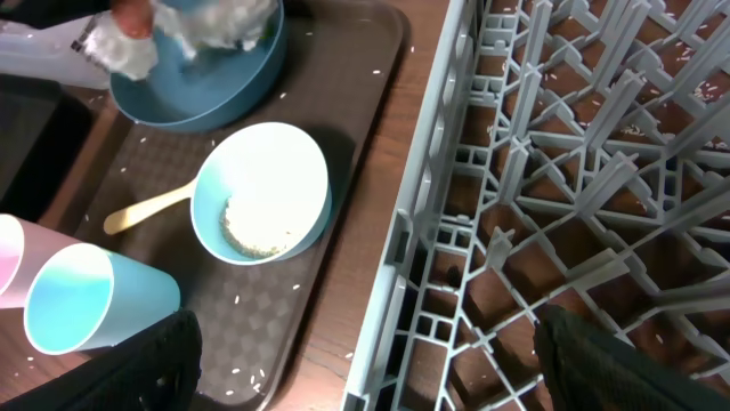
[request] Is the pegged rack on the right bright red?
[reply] No, it's grey.
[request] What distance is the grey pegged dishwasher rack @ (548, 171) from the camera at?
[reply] 27.6 cm
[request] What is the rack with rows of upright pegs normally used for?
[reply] Holding dishes for washing
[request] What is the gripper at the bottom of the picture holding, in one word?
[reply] Nothing
